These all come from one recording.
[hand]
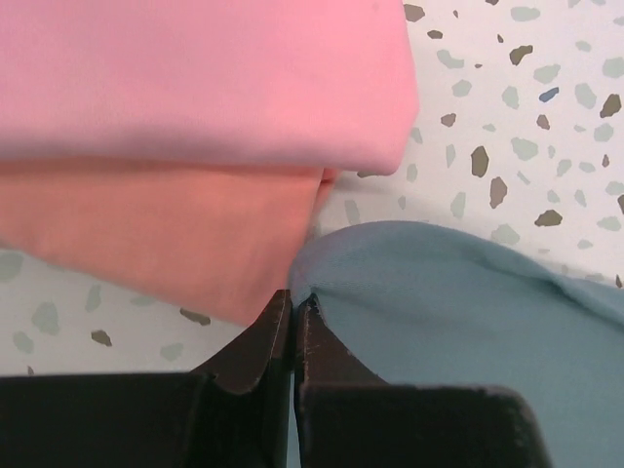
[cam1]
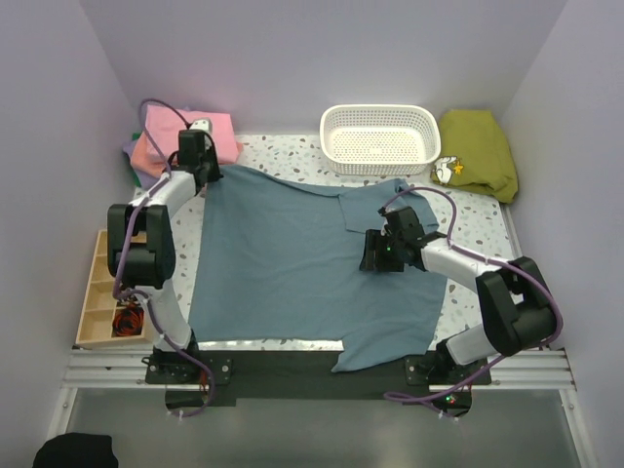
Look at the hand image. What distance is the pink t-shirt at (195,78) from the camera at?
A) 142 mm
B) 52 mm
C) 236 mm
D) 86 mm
A
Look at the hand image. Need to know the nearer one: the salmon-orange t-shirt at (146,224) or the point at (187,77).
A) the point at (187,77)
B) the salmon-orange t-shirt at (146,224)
A
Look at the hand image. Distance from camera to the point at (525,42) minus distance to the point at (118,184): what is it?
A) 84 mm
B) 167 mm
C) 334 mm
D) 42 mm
A
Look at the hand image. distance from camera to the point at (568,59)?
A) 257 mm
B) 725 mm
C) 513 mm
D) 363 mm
A
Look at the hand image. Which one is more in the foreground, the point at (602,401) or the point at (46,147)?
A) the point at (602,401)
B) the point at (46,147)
B
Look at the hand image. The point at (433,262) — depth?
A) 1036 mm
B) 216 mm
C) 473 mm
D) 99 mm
B
